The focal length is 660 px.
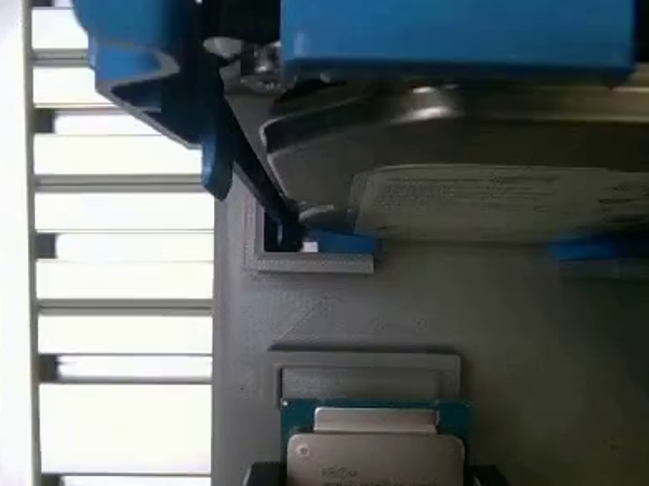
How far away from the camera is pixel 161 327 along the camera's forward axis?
0.689ft

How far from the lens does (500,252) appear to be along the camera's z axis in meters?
0.201

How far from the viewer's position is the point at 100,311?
211 mm

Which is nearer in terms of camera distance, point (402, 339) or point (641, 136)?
point (641, 136)

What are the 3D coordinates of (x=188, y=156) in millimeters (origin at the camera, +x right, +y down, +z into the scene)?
(-44, -27, 211)

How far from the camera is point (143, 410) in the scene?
209 mm

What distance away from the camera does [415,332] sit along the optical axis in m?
0.201

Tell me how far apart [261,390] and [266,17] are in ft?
0.528

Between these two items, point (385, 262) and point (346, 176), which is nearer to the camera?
point (346, 176)

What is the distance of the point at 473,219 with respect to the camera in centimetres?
14.2

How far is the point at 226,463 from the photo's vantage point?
0.201 meters

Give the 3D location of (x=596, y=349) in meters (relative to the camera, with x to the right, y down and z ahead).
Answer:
(0.084, 0.033, 0.200)

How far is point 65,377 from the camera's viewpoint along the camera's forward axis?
0.213 meters

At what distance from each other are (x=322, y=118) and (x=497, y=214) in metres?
0.075

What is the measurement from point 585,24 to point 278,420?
0.172 m

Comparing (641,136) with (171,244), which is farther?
(171,244)

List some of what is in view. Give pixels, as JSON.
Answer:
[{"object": "silver hard drive", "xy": [536, 203]}]

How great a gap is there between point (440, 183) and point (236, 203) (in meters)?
0.118
